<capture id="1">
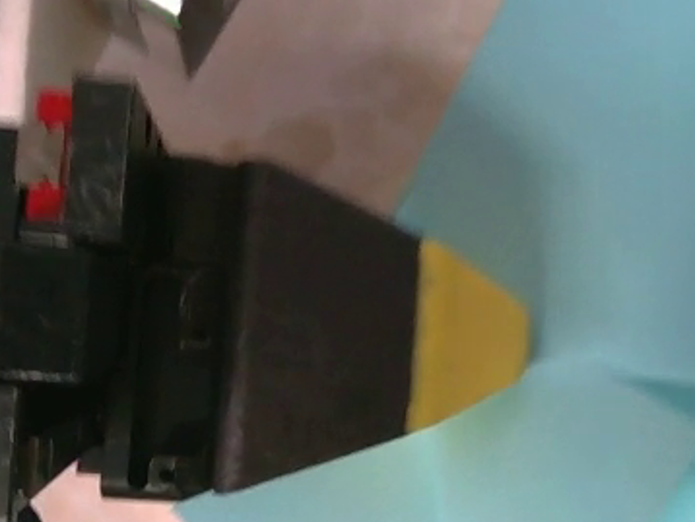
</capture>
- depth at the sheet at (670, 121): 6 in.
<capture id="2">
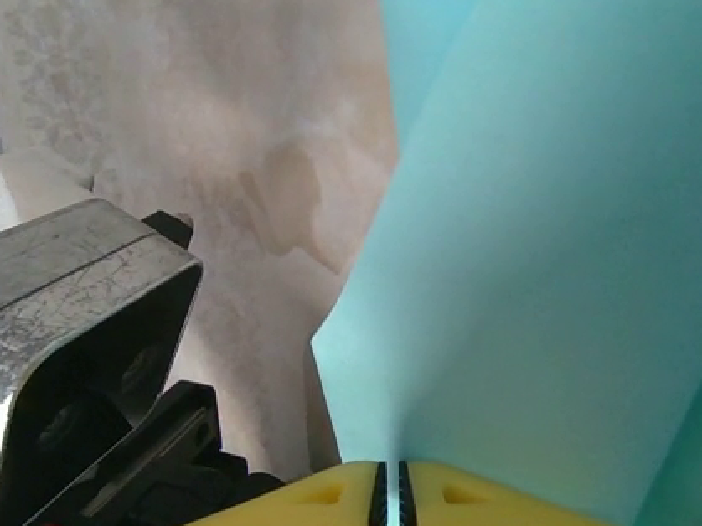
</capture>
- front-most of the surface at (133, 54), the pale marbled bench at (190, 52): The pale marbled bench at (190, 52).
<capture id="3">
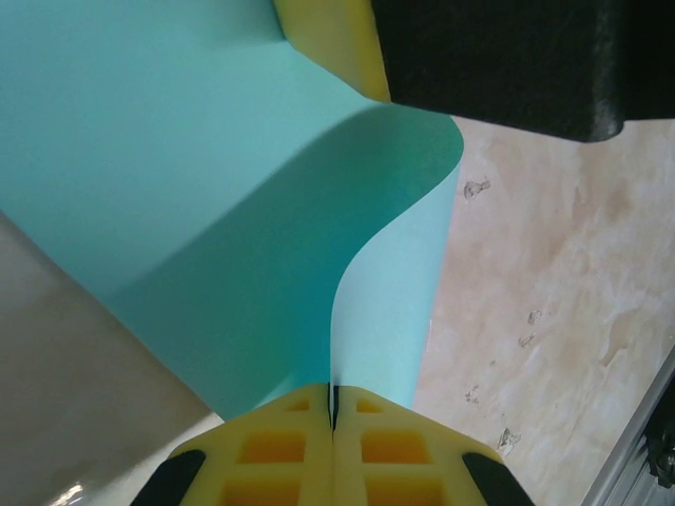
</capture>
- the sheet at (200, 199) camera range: 4 in.
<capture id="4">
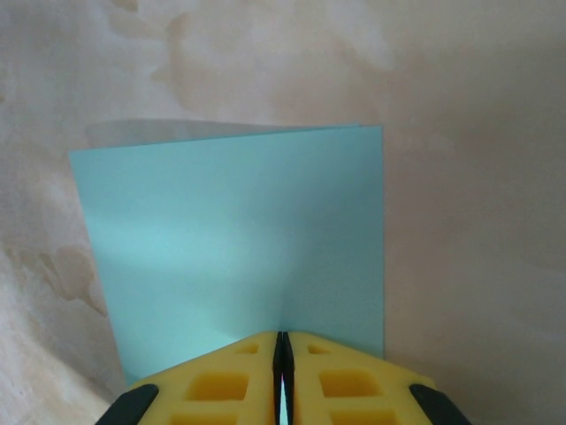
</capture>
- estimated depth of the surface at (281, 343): 3 in.
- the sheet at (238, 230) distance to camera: 4 in.
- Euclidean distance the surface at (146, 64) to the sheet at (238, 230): 2 in.
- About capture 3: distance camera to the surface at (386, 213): 5 in.
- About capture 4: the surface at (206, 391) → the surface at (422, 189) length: 2 in.
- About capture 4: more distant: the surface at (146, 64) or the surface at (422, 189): The surface at (146, 64).
